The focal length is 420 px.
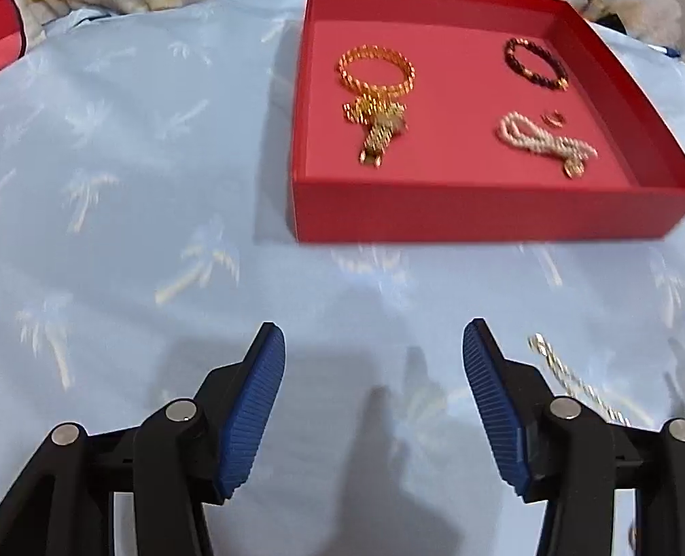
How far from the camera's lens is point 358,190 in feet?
0.558

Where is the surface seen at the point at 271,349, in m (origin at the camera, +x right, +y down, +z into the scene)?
(-0.019, 0.019, 0.109)

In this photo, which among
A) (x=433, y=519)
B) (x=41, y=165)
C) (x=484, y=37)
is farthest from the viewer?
(x=484, y=37)

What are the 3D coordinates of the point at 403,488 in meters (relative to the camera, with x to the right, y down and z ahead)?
(0.021, 0.079, 0.140)

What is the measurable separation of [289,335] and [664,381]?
0.613 feet

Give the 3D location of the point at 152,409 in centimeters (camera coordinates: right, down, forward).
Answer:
(-7.6, 5.5, 15.1)

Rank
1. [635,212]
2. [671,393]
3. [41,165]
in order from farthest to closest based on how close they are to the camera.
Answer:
[41,165] → [635,212] → [671,393]

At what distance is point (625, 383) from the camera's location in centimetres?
16.3

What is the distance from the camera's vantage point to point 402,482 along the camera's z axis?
0.141 meters

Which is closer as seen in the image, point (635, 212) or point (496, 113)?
point (635, 212)

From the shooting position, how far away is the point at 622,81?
0.237m

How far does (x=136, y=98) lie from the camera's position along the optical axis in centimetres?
26.3

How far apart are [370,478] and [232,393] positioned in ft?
0.266

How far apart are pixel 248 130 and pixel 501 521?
0.252m

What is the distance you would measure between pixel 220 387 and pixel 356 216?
0.115 m

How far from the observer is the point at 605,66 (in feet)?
0.828

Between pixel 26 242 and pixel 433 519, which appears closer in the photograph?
pixel 433 519

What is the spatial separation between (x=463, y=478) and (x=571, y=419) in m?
0.086

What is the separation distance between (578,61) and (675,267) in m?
0.203

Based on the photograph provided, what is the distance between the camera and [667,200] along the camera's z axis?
180 millimetres

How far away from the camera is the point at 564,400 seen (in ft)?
0.251

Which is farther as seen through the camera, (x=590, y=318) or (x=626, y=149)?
(x=626, y=149)

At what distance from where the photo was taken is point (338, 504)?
0.136 meters
